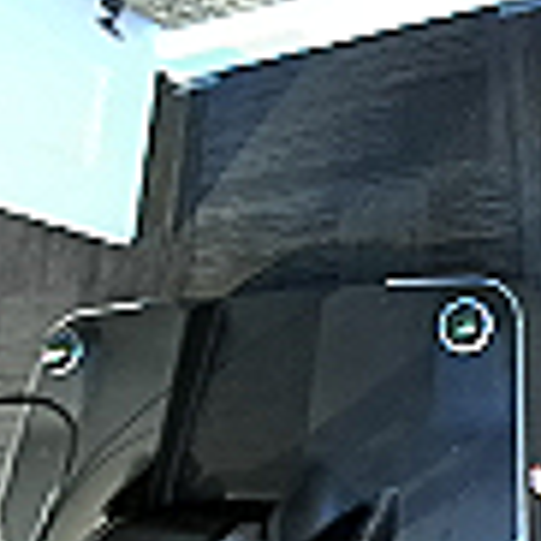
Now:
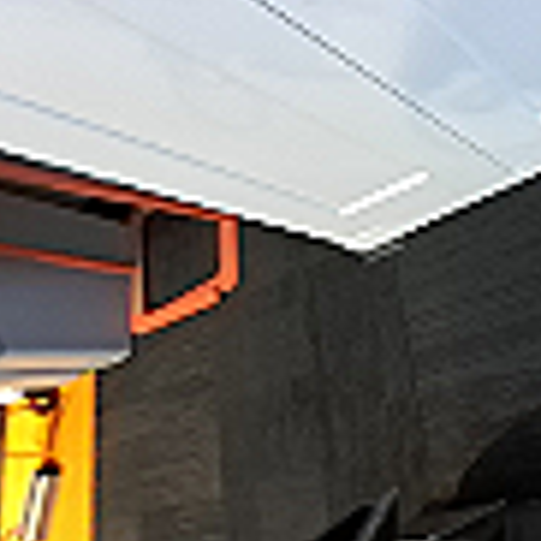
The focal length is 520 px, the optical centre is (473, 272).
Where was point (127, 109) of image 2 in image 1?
out of view
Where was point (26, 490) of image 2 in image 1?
out of view
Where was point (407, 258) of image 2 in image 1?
[216, 96]
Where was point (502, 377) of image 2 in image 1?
[278, 217]
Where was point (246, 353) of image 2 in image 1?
hidden
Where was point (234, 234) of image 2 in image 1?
hidden
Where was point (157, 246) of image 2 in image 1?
out of view
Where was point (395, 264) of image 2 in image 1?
[203, 100]
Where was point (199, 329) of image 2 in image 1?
out of view
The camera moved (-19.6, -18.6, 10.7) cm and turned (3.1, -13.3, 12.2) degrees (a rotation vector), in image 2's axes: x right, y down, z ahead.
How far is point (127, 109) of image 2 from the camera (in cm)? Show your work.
Same point in image 1: out of view, so can't triangulate
Depth by eye: about 57.7 cm
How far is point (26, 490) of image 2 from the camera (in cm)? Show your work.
Same point in image 1: out of view, so can't triangulate
Depth by eye: about 163.3 cm
